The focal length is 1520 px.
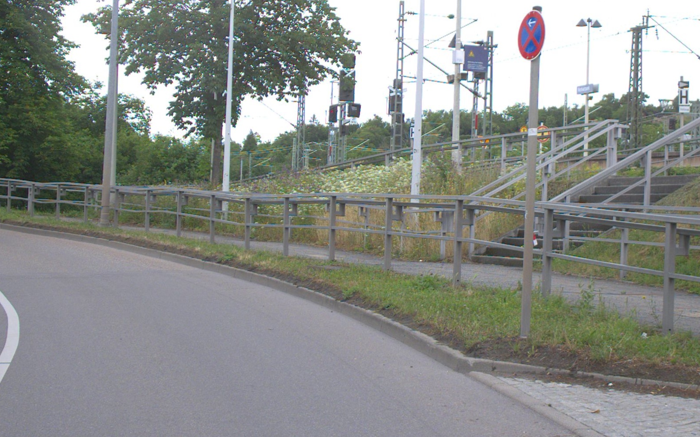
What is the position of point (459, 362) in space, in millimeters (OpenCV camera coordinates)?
(904, 1177, 12525)

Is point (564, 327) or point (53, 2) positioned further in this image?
point (53, 2)

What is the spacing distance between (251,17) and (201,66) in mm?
4633

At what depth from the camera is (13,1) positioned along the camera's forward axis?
175 feet

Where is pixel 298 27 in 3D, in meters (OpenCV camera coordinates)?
(-1.41, -5.22, 41.56)

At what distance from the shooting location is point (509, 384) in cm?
1152

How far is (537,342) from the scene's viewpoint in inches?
483

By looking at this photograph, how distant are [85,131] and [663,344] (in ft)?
167

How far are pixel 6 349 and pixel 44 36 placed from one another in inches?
1645

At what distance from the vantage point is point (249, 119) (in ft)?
143

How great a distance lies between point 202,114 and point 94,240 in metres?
11.2

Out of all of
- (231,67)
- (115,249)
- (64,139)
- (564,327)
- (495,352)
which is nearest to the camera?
(495,352)

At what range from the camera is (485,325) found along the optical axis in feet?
45.3

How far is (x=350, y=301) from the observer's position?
1738 cm

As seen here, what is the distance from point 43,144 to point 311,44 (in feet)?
53.8

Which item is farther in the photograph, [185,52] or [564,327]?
[185,52]

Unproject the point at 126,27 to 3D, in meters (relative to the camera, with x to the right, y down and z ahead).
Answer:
(-6.32, -5.36, 42.69)

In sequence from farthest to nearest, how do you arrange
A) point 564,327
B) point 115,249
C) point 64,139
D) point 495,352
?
point 64,139, point 115,249, point 564,327, point 495,352

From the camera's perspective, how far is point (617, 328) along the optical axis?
13.4m

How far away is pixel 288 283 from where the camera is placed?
67.9 feet

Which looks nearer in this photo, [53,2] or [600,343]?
[600,343]

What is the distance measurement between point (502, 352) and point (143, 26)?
3174cm

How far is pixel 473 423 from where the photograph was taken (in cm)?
990
